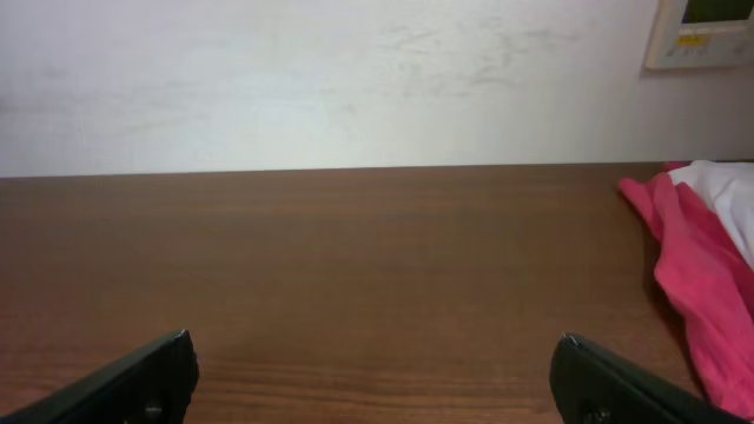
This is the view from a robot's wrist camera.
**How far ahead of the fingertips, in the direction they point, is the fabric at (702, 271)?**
22.0 cm

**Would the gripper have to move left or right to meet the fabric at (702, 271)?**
Right

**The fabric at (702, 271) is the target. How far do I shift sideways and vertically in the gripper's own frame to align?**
29.7 cm to the right / 12.1 cm down

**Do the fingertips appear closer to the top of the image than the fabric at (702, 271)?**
No

